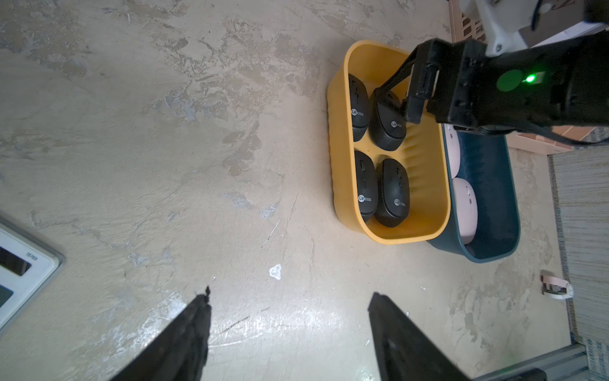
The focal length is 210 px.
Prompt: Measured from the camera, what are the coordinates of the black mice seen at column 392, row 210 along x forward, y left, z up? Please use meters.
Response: 0.293, -0.133, -0.033

